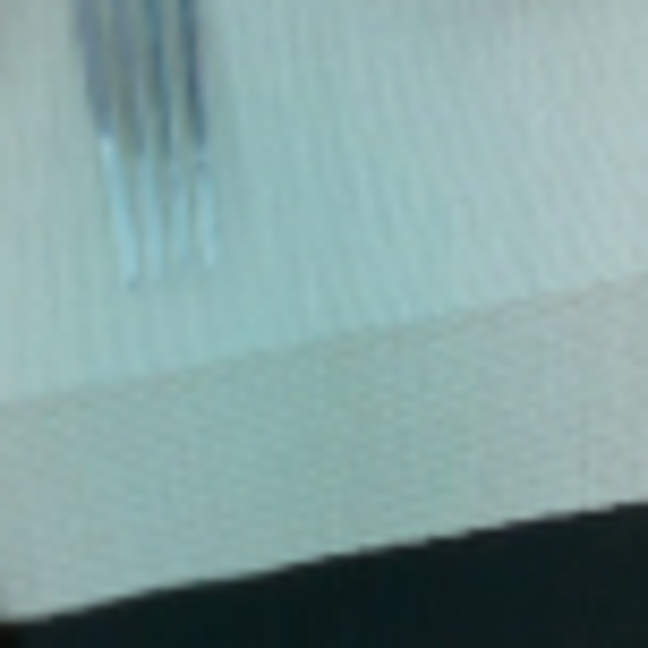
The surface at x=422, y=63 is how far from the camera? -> 0.21 m
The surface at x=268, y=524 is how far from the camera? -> 0.24 m
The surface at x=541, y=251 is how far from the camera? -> 0.22 m
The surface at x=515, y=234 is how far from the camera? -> 0.22 m
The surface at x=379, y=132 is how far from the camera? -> 0.21 m
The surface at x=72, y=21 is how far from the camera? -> 0.20 m
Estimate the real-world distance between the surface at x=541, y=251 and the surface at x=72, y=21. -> 0.10 m
